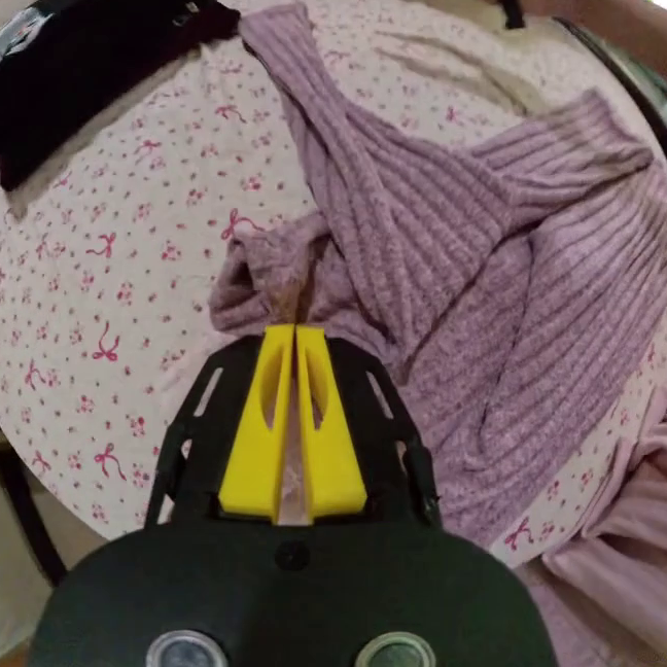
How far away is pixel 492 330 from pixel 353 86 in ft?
0.883

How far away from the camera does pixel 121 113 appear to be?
0.229 meters

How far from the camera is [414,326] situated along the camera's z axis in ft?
0.628

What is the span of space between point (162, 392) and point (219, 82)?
13.09 inches

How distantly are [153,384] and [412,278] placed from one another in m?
0.206

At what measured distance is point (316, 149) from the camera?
21.3 cm

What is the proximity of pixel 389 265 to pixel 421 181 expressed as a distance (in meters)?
0.085

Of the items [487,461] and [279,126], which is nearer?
[487,461]

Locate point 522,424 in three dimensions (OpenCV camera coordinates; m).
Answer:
(0.131, 0.061, 0.172)

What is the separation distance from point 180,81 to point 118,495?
449mm

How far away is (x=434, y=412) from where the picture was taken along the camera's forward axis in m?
0.189

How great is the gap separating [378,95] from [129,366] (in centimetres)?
34.5

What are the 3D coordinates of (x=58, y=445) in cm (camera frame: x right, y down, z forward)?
(-25.1, 10.6, 17.7)

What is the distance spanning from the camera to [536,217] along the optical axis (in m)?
0.210

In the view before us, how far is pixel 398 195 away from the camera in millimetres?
208

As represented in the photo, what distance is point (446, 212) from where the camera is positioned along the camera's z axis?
0.203 metres

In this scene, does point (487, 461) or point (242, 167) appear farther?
point (242, 167)

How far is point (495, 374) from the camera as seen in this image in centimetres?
19.7

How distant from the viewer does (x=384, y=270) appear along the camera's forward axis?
19.0 centimetres

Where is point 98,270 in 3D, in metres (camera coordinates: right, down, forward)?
(-0.210, -0.058, 0.202)
